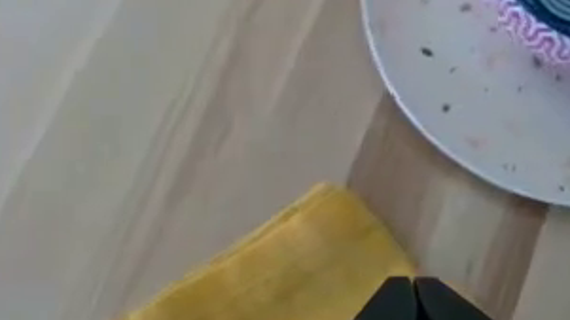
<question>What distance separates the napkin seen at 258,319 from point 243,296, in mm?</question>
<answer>11 mm</answer>
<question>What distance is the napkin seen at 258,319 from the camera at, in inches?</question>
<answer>9.5 in</answer>
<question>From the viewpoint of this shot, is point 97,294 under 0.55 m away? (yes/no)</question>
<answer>yes</answer>
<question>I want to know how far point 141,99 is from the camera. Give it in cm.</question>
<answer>29.5 cm</answer>
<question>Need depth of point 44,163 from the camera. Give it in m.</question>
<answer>0.289 m</answer>
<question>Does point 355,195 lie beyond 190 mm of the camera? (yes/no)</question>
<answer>yes</answer>
